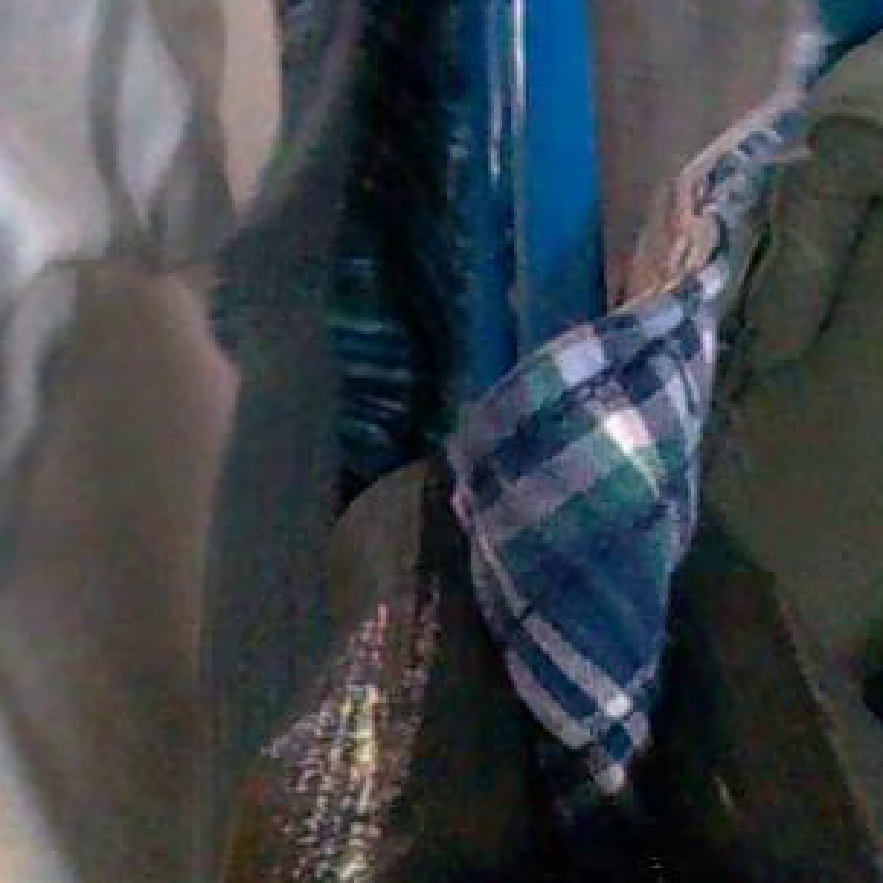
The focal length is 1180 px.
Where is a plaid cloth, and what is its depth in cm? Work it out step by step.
Pixel: (573, 457)
Opposite edges: (475, 406), (698, 459)
Span in the image = sqrt((698 - 475)**2 + (459 - 406)**2) = 229 px
Real span ~ 1.3 cm
Distance = focal length * real span / span in the image = 1180 * 1.3 / 229 = 6.7 cm
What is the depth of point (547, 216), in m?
0.103
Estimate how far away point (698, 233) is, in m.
0.079
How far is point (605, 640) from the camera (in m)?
0.069
